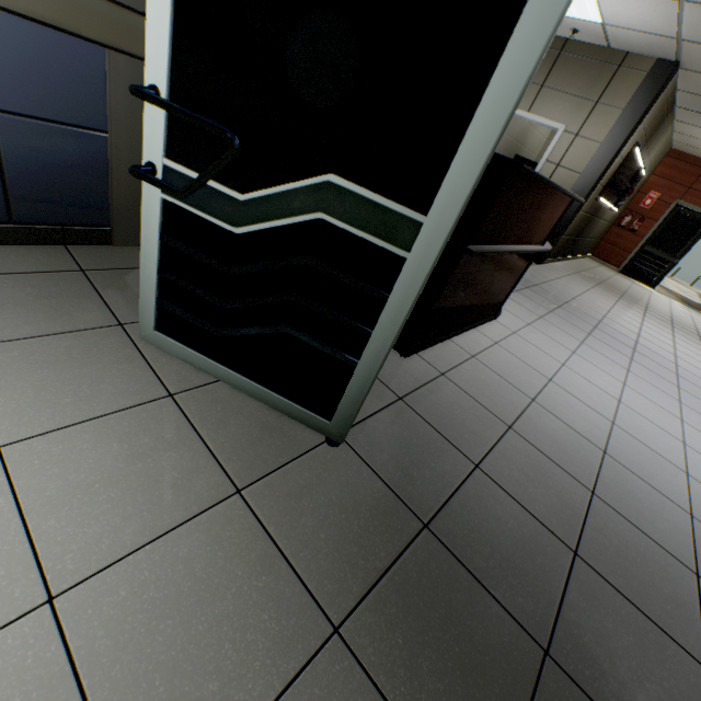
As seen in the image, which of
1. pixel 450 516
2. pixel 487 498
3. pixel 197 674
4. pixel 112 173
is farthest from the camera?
pixel 112 173

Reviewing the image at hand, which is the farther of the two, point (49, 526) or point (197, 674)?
point (49, 526)

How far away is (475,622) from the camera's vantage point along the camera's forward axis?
1.12 metres

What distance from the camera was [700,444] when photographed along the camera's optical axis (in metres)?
2.83

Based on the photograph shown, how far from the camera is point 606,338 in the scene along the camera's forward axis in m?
4.34

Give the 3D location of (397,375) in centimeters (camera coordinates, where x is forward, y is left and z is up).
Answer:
(208, -28, -15)

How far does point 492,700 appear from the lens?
38.2 inches

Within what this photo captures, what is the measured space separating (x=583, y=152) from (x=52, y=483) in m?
8.04

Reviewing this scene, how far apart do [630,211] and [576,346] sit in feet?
32.7

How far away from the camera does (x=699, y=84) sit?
5.53 meters

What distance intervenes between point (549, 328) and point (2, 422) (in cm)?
434

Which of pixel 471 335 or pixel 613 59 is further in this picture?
pixel 613 59

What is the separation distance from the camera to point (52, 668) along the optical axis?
0.74 m

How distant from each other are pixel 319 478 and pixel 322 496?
0.08 m

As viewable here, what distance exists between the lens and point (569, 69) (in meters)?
5.98

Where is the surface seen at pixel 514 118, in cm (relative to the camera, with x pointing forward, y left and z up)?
(927, -433, 612)

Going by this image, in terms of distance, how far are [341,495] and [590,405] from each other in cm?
232

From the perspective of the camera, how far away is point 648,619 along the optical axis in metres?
1.35

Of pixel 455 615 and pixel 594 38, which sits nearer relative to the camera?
pixel 455 615

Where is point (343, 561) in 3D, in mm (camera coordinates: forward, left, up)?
(1126, 23, -677)

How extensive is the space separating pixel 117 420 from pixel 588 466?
2.38m

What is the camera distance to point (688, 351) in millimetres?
5461

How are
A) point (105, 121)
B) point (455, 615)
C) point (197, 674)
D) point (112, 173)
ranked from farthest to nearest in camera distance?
point (112, 173), point (105, 121), point (455, 615), point (197, 674)
